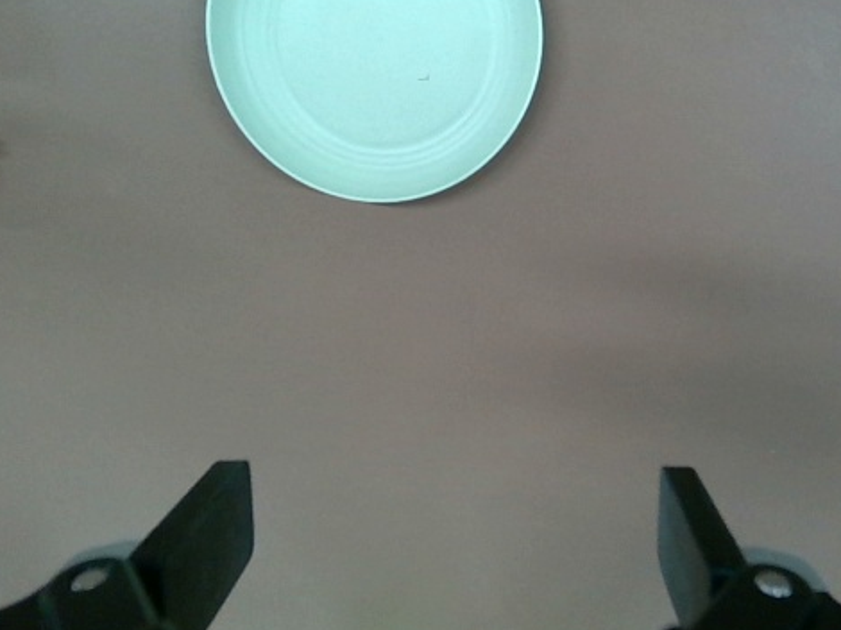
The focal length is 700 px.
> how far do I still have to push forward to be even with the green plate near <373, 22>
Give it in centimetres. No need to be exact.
34 centimetres
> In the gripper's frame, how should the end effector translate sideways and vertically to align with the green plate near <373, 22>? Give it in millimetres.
left by 80 millimetres / up by 164 millimetres
